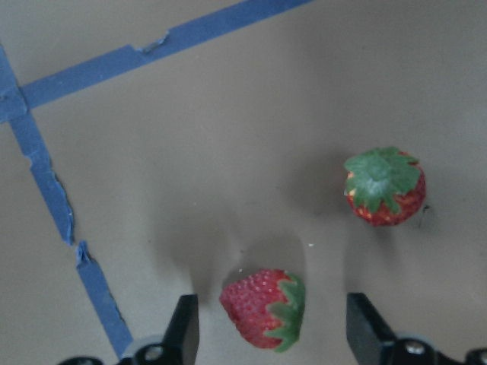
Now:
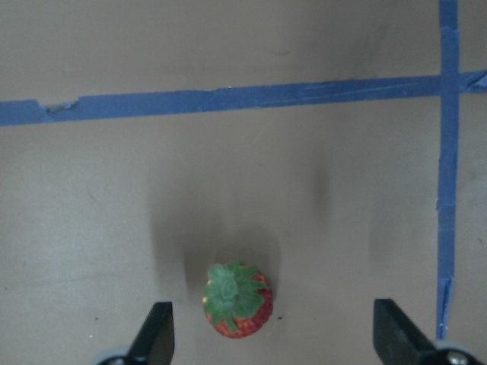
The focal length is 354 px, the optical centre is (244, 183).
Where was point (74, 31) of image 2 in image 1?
out of view
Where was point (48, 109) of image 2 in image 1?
[144, 50]
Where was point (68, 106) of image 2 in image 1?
[161, 41]
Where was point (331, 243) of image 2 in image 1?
[459, 111]
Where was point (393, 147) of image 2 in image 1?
out of view
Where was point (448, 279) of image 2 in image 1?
out of view
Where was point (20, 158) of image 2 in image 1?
[131, 107]
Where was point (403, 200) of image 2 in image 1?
out of view
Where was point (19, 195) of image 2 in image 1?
[138, 144]
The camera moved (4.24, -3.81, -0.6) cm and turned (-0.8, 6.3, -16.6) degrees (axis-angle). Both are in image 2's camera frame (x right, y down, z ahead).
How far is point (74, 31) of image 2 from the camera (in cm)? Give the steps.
Match in image 1: out of view, so can't triangulate
Depth ≈ 14.5 cm
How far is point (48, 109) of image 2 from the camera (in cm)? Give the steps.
Match in image 1: (144, 50)
Lens distortion: small
Without the rotation = (144, 50) rotated by (0.8, -6.3, 16.6) degrees = (146, 10)
Shift in y = 10 − 109 = -99 px
Pixels from centre = 10 − 183 = -173 px
Depth = (focal length × move down − pixels from centre × move ahead) ÷ shift = (354 × (-3.81) − (-173) × (-0.6)) ÷ (-99) = (-1348.74 − 103.8) ÷ (-99) = -1452.54 ÷ (-99) = 14.7 cm
